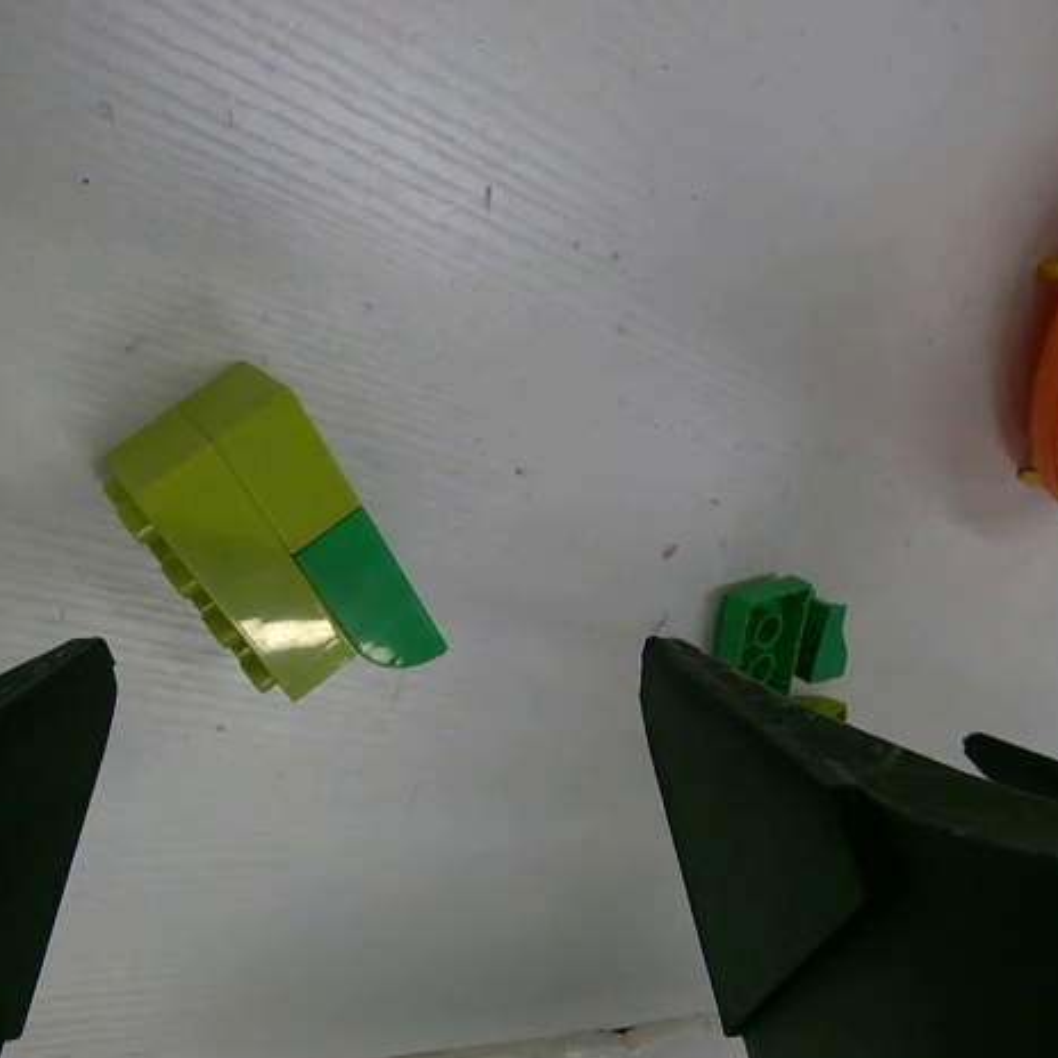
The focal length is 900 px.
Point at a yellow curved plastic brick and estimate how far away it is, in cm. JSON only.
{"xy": [174, 489], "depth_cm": 17.5}
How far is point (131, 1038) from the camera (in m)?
0.261
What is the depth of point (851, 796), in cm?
8.0
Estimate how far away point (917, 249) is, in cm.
29.2
